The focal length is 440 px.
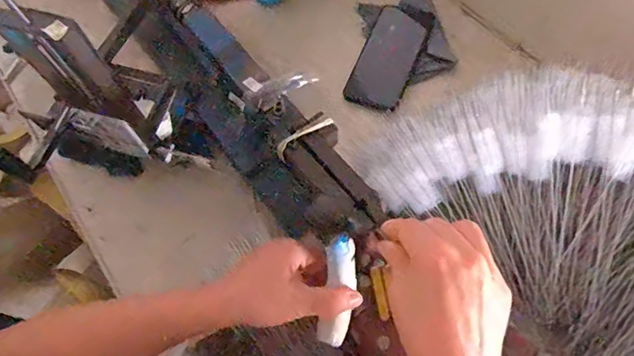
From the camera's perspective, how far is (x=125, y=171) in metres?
0.55

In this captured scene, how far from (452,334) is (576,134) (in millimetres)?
218

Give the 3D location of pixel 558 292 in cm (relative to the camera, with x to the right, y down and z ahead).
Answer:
(23.4, 11.1, 43.9)

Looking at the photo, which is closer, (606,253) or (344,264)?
(344,264)

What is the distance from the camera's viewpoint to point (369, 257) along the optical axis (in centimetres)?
44.4

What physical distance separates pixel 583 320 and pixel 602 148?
173mm

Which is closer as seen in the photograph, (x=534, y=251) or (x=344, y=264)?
(x=344, y=264)

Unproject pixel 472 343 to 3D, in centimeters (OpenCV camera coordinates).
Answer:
(9.0, 9.7, 26.3)

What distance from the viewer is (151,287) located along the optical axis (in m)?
0.53

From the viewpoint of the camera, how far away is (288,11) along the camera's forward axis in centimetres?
69.3

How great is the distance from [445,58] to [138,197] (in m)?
0.45

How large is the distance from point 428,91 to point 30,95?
0.53 metres

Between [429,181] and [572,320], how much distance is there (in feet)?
0.63

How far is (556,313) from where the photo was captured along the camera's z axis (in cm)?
44.3

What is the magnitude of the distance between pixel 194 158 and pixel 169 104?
0.07 metres

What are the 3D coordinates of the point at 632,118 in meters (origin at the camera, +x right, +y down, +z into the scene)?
(0.257, -0.050, 0.369)

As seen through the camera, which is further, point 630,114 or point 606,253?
point 606,253

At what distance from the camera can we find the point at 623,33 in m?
0.49

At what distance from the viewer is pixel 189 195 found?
0.56 meters

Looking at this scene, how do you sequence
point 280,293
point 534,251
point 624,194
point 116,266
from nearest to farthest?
1. point 280,293
2. point 624,194
3. point 534,251
4. point 116,266

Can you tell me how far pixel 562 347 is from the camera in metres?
0.45

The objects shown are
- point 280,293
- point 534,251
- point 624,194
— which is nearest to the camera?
point 280,293

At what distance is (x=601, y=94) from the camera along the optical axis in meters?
0.40
